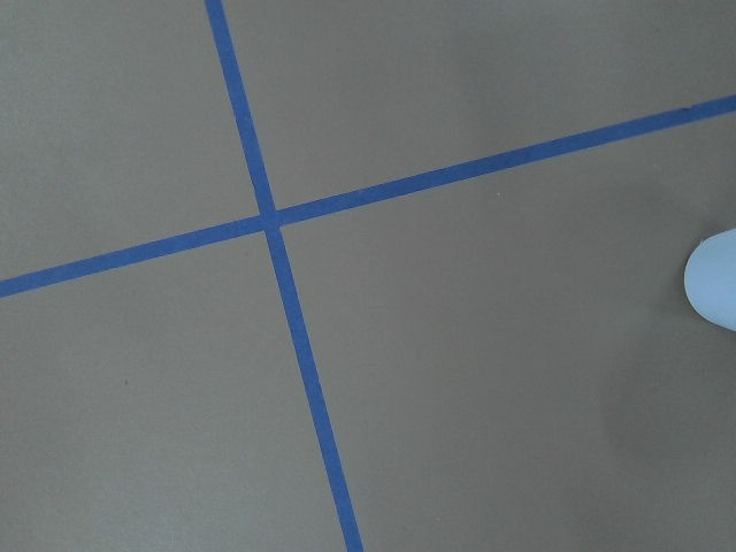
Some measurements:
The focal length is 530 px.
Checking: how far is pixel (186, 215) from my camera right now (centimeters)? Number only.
33.0
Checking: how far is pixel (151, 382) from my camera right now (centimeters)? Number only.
33.5
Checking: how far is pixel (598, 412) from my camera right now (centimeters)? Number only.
33.5
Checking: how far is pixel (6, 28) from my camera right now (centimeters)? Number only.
32.6
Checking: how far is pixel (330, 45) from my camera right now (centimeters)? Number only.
32.8
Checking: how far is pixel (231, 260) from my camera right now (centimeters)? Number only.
33.2
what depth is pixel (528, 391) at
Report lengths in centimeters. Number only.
33.4
